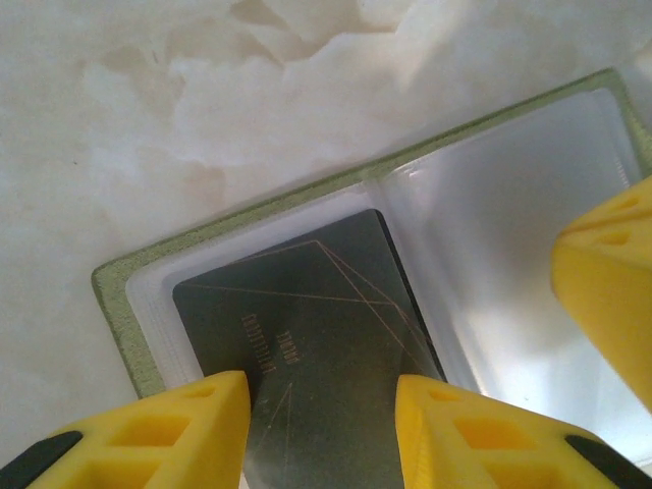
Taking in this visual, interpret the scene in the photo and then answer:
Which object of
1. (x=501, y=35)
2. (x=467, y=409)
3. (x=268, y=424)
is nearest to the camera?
(x=467, y=409)

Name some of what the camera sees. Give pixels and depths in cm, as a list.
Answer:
- flat dark grey card (295, 316): 9.8 cm
- card holder (114, 306): 10.1 cm

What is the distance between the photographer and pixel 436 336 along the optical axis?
11.0 cm

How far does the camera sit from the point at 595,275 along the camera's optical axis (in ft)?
0.239

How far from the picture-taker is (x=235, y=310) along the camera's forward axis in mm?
98

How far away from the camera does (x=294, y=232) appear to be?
0.109 meters

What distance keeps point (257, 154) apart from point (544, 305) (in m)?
0.093

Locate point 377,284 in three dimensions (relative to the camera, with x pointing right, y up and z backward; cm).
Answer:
(1.4, -0.9, -10.0)

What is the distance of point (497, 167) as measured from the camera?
11.6cm

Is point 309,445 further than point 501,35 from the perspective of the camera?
No

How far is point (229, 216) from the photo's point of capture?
0.106 m

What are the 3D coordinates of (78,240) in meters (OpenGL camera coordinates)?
(-0.061, 0.002, -0.101)

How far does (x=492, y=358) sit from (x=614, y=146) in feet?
0.248

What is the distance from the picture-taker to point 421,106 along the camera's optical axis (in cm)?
11.5

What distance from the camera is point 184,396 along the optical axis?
7.7cm

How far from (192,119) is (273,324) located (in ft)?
0.189

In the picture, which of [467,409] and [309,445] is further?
[309,445]

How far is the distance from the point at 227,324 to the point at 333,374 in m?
0.029
